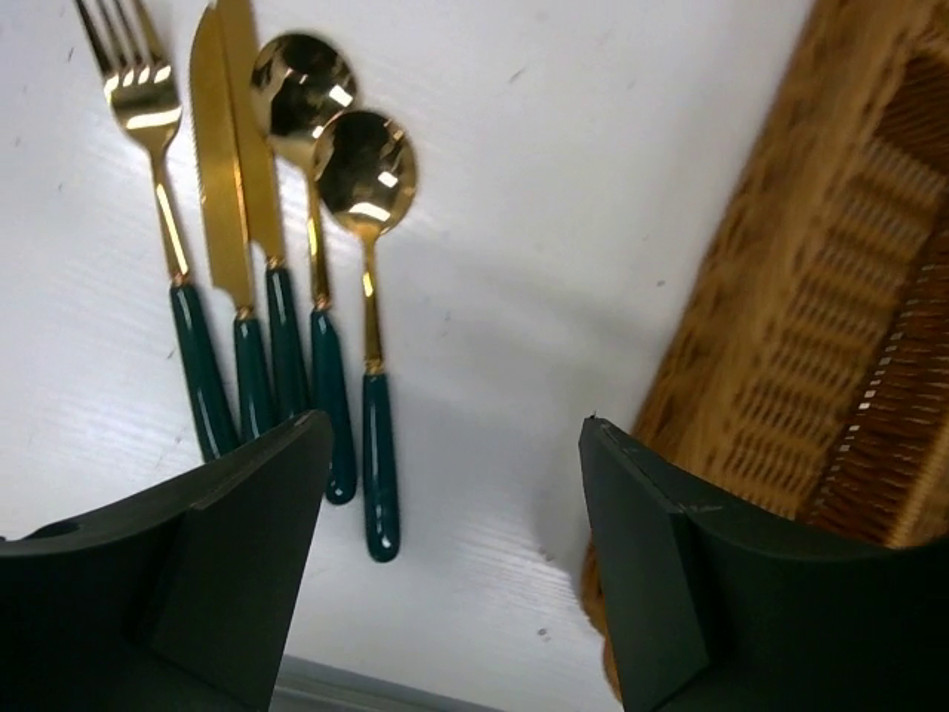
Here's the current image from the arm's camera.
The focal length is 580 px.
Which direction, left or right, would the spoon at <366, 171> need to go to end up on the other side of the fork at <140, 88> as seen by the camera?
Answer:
Left.
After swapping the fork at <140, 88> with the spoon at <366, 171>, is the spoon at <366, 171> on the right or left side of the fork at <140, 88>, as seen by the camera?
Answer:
Left.
